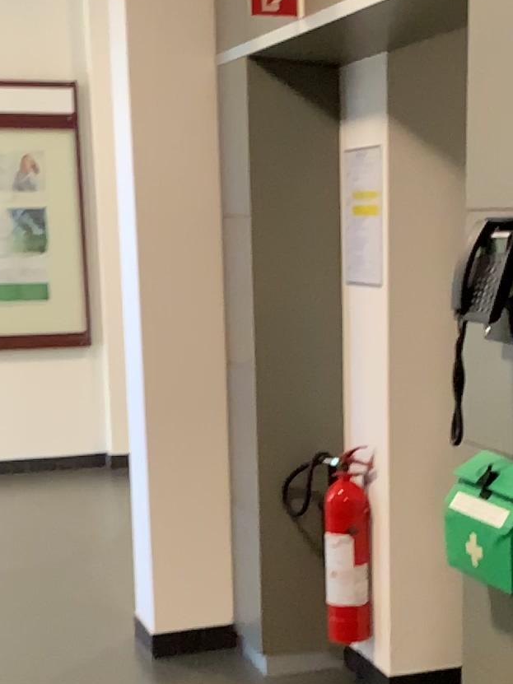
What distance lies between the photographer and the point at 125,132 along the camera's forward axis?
4625 mm

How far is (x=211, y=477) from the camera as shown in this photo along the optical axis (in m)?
4.57

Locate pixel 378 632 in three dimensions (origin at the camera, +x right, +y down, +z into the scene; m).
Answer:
(0.40, 0.96, 4.27)

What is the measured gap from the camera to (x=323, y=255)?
14.4 feet

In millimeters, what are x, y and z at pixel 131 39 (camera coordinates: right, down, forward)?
(-416, -1006, 4561)

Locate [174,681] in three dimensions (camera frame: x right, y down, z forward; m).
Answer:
(-0.29, 1.20, 4.56)

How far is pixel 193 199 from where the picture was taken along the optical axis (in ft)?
14.9

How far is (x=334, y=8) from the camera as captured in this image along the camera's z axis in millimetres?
3422

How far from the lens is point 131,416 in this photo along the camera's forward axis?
4.69 meters

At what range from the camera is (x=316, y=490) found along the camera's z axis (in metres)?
4.31

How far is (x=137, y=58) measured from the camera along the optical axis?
4.57 meters

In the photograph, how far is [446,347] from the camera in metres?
3.97
